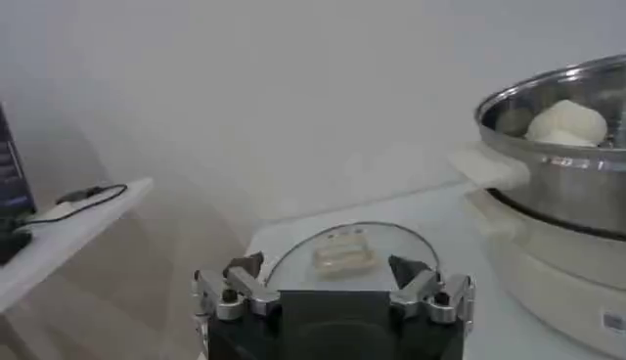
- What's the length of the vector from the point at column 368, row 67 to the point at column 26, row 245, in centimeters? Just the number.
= 62.8
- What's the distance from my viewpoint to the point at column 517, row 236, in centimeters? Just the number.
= 32.1
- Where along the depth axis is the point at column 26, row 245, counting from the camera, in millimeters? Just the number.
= 476
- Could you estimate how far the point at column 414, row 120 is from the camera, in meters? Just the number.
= 0.638
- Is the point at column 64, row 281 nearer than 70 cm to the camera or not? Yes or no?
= No.
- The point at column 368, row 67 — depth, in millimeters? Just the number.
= 608
